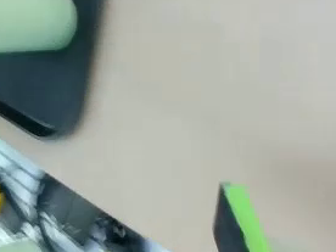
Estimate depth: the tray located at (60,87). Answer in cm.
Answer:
Close to 47.8cm.
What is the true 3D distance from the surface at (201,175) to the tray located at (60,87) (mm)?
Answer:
Around 193mm, point to point.
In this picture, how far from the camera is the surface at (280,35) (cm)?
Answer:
Close to 33.7cm.
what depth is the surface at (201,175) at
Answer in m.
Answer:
Around 0.392m.
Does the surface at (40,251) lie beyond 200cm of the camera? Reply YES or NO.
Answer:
NO
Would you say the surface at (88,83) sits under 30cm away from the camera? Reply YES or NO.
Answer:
NO
